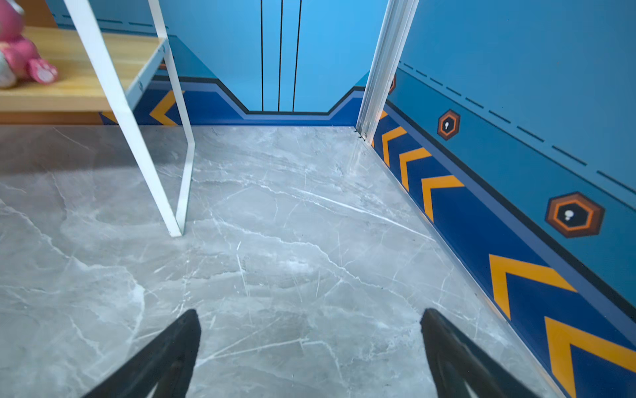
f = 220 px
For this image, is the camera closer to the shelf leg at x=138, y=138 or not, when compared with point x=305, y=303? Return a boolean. true
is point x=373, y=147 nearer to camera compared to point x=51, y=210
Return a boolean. false
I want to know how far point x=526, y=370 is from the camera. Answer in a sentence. Point x=526, y=370 is at a depth of 220 mm.
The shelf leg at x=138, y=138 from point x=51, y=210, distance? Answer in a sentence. Measured point to point, the shelf leg at x=138, y=138 and point x=51, y=210 are 216 mm apart.
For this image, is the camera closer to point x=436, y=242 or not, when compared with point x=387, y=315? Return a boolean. false
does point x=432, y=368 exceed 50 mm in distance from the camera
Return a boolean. true
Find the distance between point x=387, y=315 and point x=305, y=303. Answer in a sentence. The estimated distance from point x=305, y=303 to point x=387, y=315 is 90 mm.
